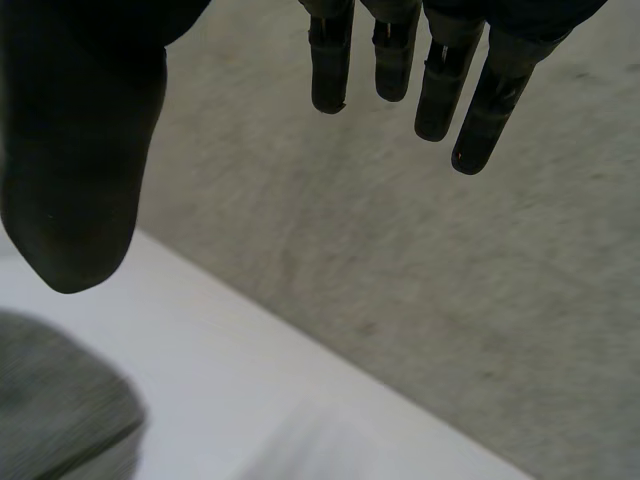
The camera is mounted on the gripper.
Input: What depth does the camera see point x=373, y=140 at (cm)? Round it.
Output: 66 cm.
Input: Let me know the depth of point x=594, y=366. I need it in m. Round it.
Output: 0.57 m.
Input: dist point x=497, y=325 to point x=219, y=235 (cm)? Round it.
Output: 52 cm.
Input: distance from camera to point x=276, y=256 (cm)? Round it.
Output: 74 cm.
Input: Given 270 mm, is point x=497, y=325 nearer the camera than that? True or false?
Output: False.
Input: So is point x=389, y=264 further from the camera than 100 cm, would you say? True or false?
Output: False.
